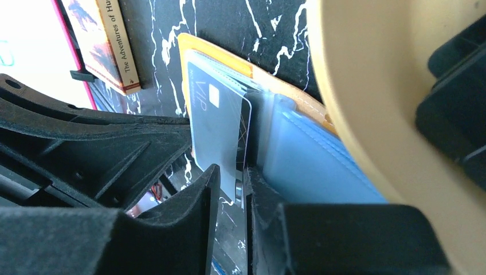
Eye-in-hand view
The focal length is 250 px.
Euclidean distance to the smooth tan oval tray at column 375, row 38 from fingertips - 113 millimeters
